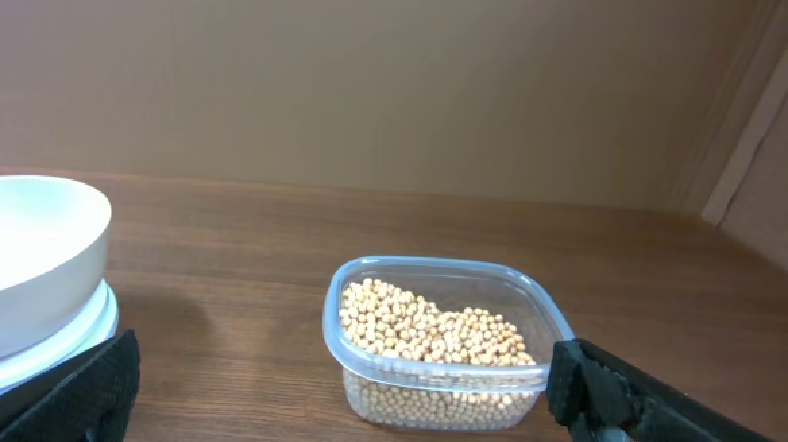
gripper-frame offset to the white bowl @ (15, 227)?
Left by 27.3 centimetres / down by 9.4 centimetres / forward by 23.4 centimetres.
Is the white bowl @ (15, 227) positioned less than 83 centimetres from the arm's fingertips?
Yep.
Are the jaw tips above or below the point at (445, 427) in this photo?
Above.
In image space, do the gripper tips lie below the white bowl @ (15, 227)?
Yep.
